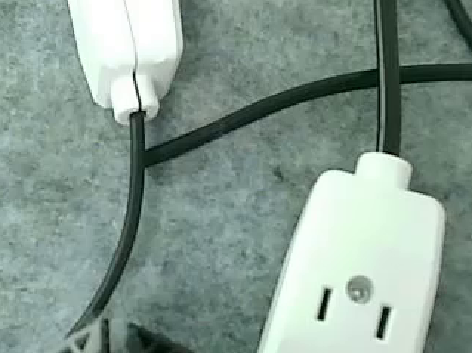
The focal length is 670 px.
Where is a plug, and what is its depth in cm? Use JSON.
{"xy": [342, 341], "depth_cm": 13.2}
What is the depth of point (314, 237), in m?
0.138
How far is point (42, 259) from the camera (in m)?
0.157
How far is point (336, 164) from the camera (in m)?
0.164
